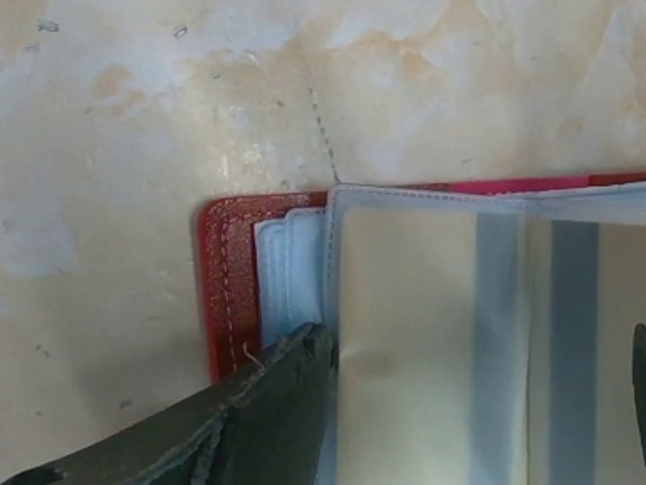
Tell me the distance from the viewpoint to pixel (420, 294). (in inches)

about 6.4 inches

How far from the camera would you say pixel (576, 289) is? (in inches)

about 6.4 inches

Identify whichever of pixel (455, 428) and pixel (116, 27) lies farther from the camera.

pixel (455, 428)

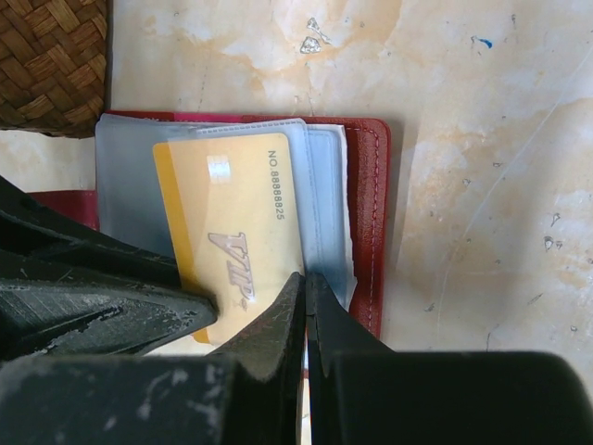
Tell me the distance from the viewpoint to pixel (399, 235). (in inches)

about 5.4 inches

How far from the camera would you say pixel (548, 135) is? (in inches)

about 4.3 inches

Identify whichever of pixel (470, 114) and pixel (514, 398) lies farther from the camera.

pixel (470, 114)

